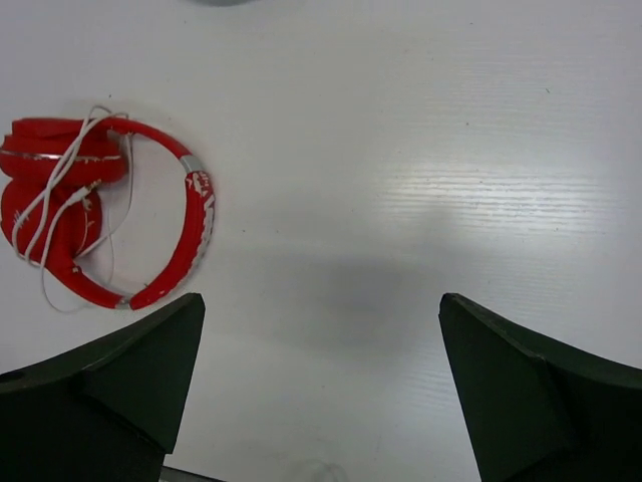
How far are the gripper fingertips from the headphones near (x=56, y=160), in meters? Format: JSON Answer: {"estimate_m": 0.274}
